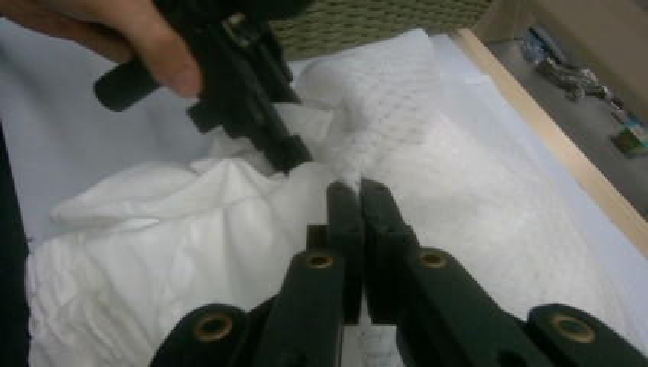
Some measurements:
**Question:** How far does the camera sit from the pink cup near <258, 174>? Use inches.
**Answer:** not found

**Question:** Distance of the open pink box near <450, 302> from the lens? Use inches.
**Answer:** can't see any open pink box

